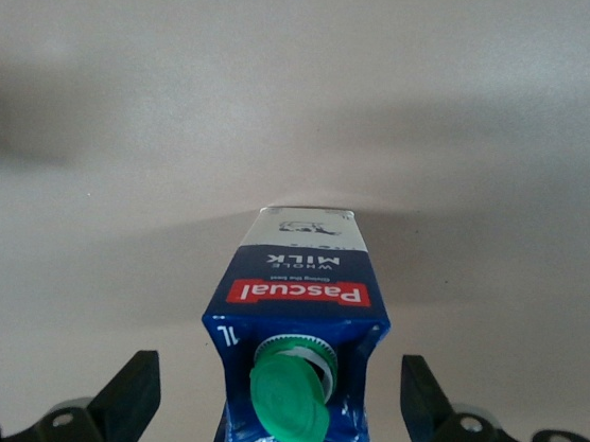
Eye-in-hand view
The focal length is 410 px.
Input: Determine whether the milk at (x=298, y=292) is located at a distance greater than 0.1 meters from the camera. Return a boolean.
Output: True
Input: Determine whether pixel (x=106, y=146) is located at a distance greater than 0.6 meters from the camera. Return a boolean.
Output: False
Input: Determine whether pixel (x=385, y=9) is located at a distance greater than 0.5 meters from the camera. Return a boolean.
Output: False
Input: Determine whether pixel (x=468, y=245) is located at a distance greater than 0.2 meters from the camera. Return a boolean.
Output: True
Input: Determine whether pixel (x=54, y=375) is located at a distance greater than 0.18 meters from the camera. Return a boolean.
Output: True
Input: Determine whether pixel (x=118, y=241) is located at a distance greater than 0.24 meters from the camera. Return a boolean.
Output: True
